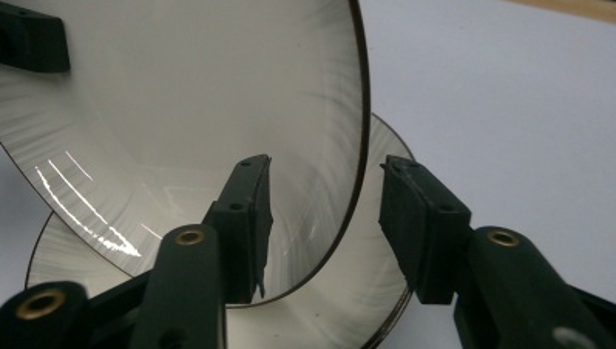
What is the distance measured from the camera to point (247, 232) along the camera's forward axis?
0.238 feet

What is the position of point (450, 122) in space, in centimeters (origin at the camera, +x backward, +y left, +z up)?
(-22.8, -9.6, 3.5)

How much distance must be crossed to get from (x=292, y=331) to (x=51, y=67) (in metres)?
0.151

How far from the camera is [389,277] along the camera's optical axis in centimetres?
13.6

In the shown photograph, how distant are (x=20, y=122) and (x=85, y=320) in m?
0.146

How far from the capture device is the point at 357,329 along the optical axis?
0.127 meters

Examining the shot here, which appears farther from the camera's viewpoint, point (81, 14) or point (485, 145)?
point (485, 145)

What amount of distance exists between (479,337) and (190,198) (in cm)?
13.1

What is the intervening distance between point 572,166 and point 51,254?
0.273 m

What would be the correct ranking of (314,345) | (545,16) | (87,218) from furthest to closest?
(545,16)
(87,218)
(314,345)

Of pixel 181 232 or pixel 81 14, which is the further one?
pixel 81 14

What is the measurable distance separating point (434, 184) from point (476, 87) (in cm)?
20.3

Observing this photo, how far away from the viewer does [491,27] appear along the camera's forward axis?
0.310 meters

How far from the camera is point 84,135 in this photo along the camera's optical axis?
16.3 centimetres

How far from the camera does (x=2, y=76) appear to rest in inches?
5.75

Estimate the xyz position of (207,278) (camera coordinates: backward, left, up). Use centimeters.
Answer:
(-5.7, 1.7, -1.8)

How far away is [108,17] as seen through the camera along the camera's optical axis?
0.470 feet

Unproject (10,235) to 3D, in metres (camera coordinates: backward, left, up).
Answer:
(-0.195, 0.178, -0.036)

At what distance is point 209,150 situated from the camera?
15.1 cm

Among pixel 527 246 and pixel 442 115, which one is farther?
pixel 442 115

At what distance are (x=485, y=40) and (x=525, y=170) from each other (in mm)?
155

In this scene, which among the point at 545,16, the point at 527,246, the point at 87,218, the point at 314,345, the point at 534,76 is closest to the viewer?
the point at 527,246

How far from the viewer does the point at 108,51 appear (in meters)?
0.151
